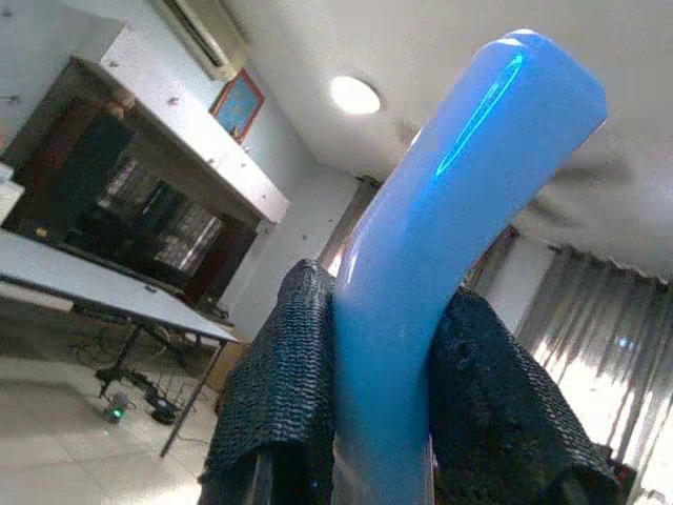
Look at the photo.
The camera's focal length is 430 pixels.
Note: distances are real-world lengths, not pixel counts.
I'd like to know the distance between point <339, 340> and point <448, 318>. The distance is about 0.8 inches.
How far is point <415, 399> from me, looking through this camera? It's roughly 3.1 inches from the lens.
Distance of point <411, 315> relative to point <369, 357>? About 0.4 inches.
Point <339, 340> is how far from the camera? Roughly 3.1 inches from the viewpoint.
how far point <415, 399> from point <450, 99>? About 2.4 inches apart.
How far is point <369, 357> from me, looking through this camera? Point <369, 357> sits about 3.1 inches away.
